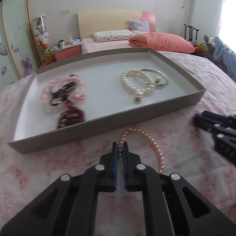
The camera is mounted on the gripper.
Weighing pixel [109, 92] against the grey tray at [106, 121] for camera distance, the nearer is the grey tray at [106, 121].
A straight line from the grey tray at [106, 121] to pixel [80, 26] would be 2101 millimeters long.
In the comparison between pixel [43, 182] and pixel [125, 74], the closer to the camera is pixel [43, 182].
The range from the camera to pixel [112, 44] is 1276 millimeters.
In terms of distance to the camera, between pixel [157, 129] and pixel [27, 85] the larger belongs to pixel [27, 85].
